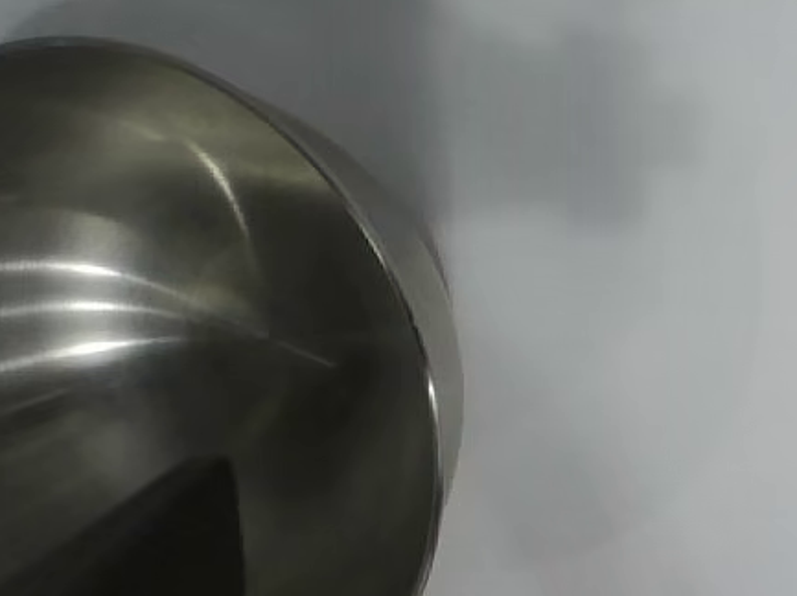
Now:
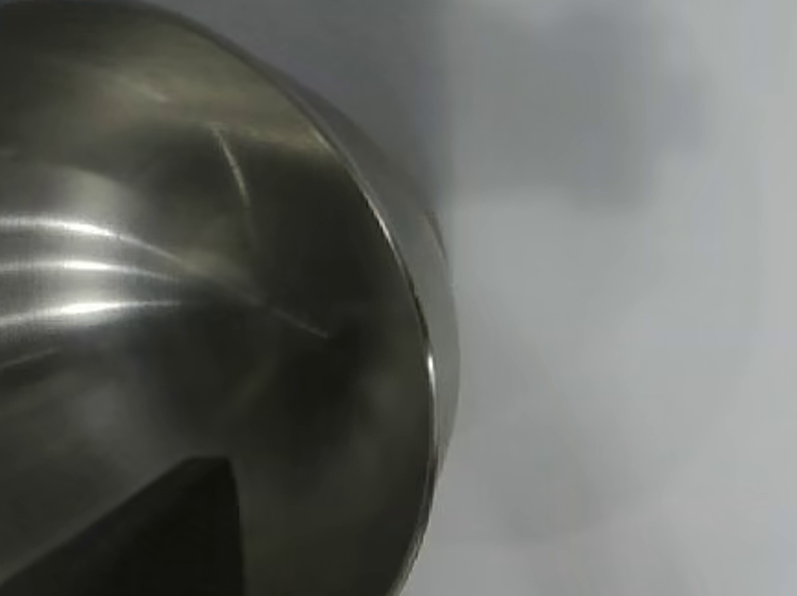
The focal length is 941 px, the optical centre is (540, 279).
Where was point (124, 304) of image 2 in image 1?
[131, 342]
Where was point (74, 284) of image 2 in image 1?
[81, 324]
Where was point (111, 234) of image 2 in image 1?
[116, 274]
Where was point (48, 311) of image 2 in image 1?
[57, 353]
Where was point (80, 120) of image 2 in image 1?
[79, 164]
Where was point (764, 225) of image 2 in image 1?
[759, 236]
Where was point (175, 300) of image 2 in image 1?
[182, 337]
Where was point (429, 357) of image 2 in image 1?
[430, 382]
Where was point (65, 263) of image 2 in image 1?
[71, 305]
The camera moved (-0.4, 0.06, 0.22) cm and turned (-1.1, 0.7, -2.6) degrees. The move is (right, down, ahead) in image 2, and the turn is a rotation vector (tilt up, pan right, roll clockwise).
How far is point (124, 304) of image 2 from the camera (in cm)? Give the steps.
In image 1: (131, 342)
Lens distortion: small
Corrected for the turn = (131, 342) rotated by (1.1, -0.7, 2.6) degrees = (116, 305)
Disparity in x = 116 - 124 = -8 px, too small to triangulate
Depth by eye ≈ 32.3 cm
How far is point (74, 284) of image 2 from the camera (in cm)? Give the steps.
In image 1: (81, 324)
Lens distortion: small
Corrected for the turn = (81, 324) rotated by (1.1, -0.7, 2.6) degrees = (66, 285)
Disparity in x = 66 - 74 = -8 px, too small to triangulate
Depth by eye ≈ 31.4 cm
